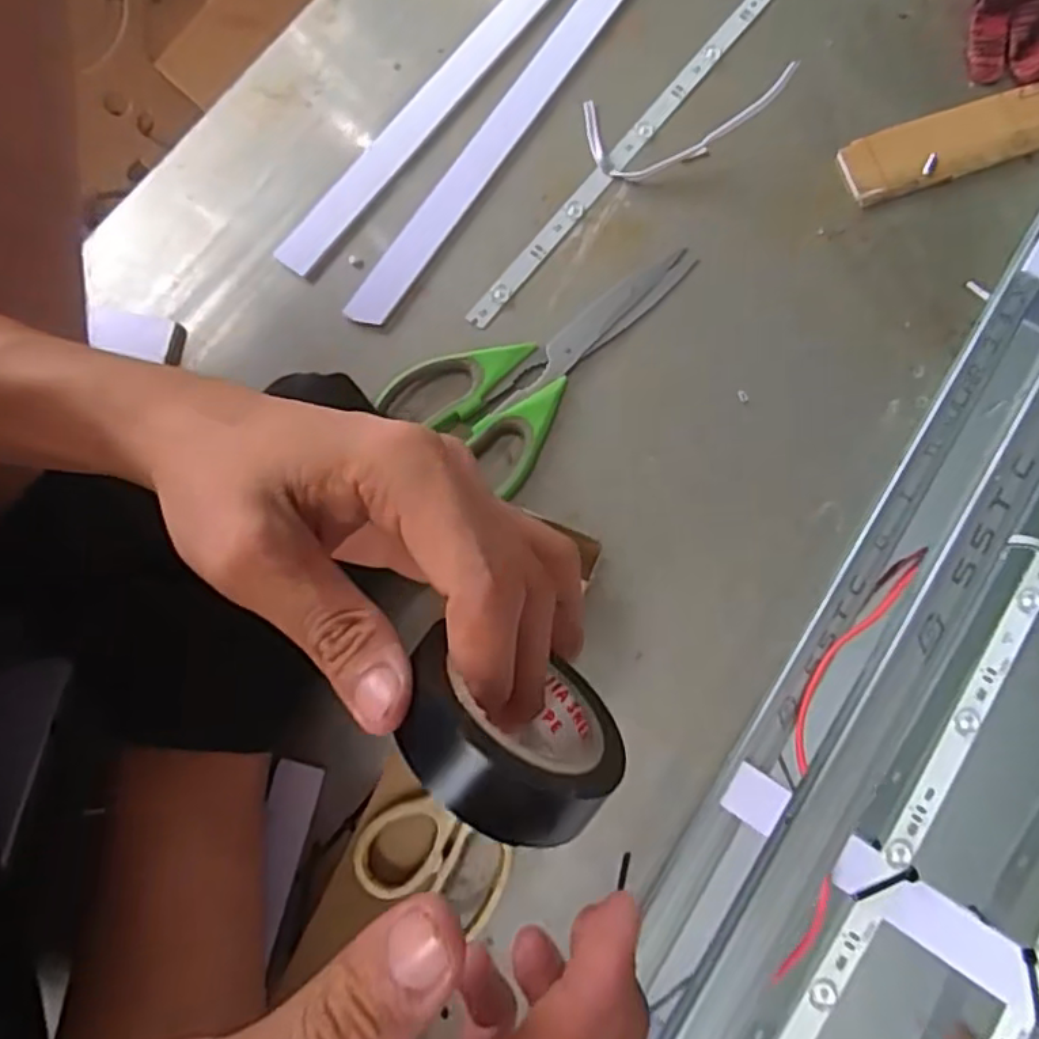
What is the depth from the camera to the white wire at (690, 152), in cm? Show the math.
Opposite edges: (583, 111), (797, 70)
Real size parallel to the image plane ≈ 14.6 cm
Size in the image = √((797 − 583)² + (111 − 70)²) = 218 px
Focal length ≈ 770 px
Depth = focal length × real size / size in the image = 770 × 14.6 / 218 = 51.6 cm
